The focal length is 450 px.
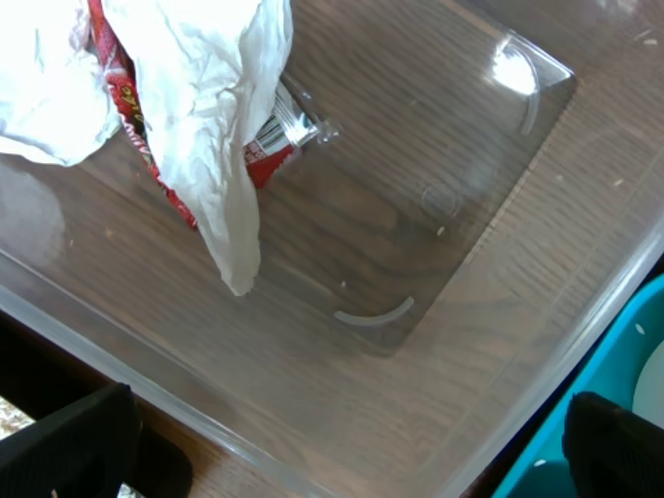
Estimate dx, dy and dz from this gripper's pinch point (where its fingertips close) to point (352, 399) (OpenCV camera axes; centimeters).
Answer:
(0.7, 4.2, 13.3)

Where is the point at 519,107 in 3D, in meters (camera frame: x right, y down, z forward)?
(0.085, -0.064, 0.198)

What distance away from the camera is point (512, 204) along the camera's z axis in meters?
0.20

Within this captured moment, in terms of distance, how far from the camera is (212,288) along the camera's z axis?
22.8 cm

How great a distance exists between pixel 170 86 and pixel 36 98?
0.245 ft

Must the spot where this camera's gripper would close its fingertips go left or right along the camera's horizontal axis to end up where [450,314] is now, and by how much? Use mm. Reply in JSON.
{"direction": "right", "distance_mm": 54}

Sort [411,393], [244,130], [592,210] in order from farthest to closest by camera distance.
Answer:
1. [411,393]
2. [592,210]
3. [244,130]

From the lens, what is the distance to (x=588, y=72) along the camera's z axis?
19.3 cm

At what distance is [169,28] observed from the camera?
6.63 inches

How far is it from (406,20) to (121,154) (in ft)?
0.49

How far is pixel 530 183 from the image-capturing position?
0.20m

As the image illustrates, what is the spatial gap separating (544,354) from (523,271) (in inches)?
1.68

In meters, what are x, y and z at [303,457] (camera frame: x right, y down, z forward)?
(-0.015, 0.109, 0.236)

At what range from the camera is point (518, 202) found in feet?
0.67

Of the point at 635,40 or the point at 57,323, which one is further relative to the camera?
the point at 57,323

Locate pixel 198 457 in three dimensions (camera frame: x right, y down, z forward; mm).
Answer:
(-71, 112, 243)

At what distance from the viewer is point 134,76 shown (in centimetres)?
18.2

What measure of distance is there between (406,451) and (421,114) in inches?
6.60

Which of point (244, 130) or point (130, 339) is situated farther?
point (130, 339)

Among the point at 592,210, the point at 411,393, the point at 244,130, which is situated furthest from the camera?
the point at 411,393

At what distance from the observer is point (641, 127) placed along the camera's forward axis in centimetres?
19.4

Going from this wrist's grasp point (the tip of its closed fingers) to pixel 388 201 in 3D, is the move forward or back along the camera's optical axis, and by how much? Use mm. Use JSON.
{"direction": "forward", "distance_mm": 116}

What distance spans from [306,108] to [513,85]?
9.5 centimetres

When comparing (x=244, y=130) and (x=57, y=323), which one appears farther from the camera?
(x=57, y=323)

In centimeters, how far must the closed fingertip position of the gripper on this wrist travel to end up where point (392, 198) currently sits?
13.2

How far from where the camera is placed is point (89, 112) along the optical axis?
0.653 feet

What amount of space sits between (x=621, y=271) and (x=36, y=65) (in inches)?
11.00
